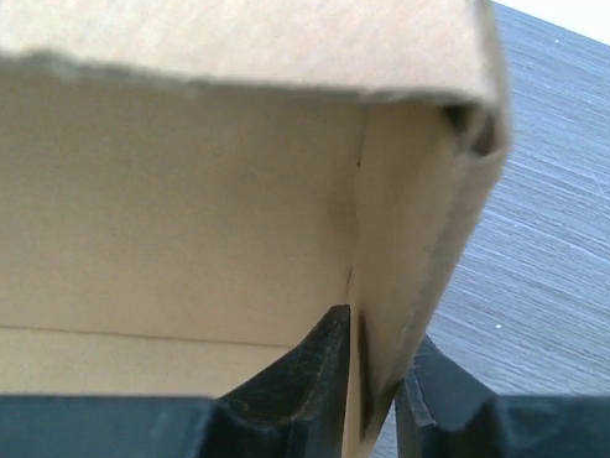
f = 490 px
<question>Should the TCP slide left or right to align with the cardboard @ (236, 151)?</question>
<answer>left</answer>
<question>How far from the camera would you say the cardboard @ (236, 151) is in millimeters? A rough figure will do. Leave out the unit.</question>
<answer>147</answer>
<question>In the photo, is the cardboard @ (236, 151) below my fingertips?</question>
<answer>no</answer>
